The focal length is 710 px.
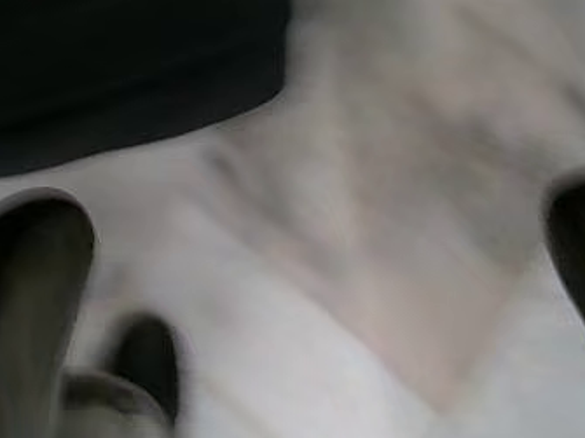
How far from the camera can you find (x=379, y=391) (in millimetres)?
632

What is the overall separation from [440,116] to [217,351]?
0.28 meters

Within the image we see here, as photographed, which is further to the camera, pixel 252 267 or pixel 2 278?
pixel 252 267

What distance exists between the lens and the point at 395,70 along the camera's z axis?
625 millimetres

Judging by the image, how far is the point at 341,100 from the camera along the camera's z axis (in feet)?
2.03

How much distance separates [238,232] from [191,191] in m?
0.06

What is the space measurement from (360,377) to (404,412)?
50mm

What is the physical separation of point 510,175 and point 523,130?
4.1cm

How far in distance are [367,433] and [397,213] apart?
19.5 centimetres

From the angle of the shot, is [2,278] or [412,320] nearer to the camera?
[2,278]

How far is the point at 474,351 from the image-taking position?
0.64m

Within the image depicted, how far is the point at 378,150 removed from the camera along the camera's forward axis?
626mm

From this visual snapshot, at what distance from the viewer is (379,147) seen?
626 mm

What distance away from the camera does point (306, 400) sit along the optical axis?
2.045 feet

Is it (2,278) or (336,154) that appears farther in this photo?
(336,154)

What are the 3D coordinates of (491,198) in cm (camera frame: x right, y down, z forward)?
(17.3, -1.8, 64.0)

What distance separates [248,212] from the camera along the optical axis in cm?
61.3

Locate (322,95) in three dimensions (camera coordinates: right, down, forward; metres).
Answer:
(0.025, -0.108, 0.617)

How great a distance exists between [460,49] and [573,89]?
0.355 feet

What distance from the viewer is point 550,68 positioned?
645 mm

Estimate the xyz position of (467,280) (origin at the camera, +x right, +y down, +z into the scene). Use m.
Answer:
(0.152, 0.054, 0.639)
